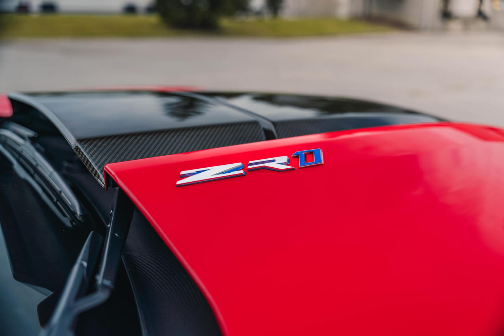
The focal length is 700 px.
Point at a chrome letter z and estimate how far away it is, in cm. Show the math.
Position in the image: (210, 173)
Opposite edges: (177, 181), (243, 168)
Apparent size = sqrt((243 - 177)^2 + (181 - 168)^2) = 67 px
Actual size: about 7.7 cm
Distance = focal length * actual size / apparent size = 700 * 7.7 / 67 = 80.4 cm
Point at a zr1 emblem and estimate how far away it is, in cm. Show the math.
Position in the image: (251, 166)
Opposite edges: (177, 181), (321, 156)
Apparent size = sqrt((321 - 177)^2 + (181 - 156)^2) = 146 px
Actual size: about 17.0 cm
Distance = focal length * actual size / apparent size = 700 * 17.0 / 146 = 81.5 cm
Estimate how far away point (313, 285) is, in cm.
77.8
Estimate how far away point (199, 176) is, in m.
0.799
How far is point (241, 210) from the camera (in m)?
0.793
